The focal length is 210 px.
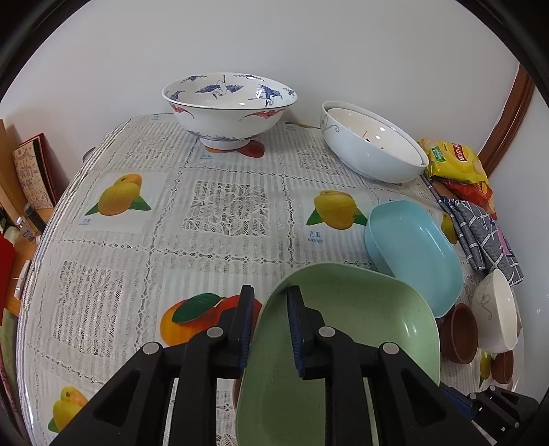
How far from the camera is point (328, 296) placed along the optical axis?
0.488 feet

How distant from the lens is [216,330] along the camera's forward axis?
77mm

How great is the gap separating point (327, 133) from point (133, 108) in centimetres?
36.7

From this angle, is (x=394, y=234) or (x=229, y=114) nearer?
(x=229, y=114)

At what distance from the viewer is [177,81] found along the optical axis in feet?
0.723

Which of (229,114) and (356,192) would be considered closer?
(229,114)

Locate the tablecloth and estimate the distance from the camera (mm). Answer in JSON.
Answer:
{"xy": [223, 213], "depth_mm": 201}

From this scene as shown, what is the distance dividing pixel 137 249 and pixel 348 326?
188mm

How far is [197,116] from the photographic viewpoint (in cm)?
18.7

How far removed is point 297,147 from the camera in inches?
11.86

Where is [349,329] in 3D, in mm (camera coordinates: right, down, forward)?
(60, 69, 143)

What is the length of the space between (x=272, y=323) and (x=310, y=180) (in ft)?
0.614

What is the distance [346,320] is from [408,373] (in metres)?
0.097

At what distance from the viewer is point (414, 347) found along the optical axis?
127mm

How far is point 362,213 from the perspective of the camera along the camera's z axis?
0.233 m

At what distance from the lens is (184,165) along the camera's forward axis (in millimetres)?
232

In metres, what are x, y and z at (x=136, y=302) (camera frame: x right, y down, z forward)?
(-0.106, 0.050, 0.137)

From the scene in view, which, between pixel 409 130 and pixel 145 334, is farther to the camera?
pixel 409 130
